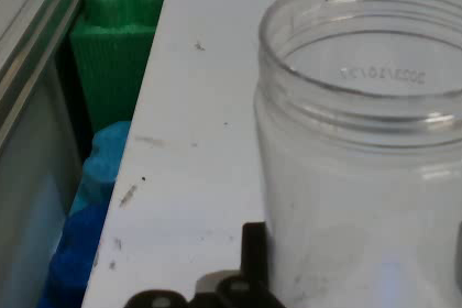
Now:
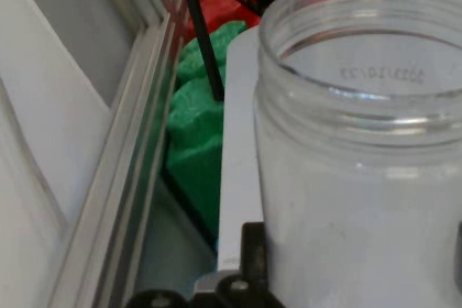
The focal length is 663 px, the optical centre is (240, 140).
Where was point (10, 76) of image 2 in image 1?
out of view
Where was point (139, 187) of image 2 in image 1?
[39, 41]
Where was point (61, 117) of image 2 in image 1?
out of view
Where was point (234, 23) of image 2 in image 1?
out of view
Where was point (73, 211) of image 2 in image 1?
out of view
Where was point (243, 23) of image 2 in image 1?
out of view
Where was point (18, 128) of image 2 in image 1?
out of view
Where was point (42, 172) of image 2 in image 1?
out of view
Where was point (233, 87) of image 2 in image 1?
out of view
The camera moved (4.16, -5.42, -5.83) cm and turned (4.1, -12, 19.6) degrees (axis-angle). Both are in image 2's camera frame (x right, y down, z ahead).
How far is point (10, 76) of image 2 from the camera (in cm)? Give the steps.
Match in image 1: out of view, so can't triangulate
Depth by eye ≈ 73.2 cm
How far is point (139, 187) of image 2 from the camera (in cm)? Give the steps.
Match in image 1: (39, 41)
Lens distortion: small
With the camera's turn undone = (39, 41) rotated by (-4.1, 12, -19.6) degrees = (169, 138)
Disparity in y = 138 - 187 = -49 px
Pixels from centre = 138 - 140 = -2 px
Depth = (focal length · move down - pixels from centre · move ahead) / disparity = (663 · (-5.42) - (-2) · (-5.83)) / (-49) = (-3593.46 - 11.66) / (-49) = -3605.12 / (-49) = 73.6 cm
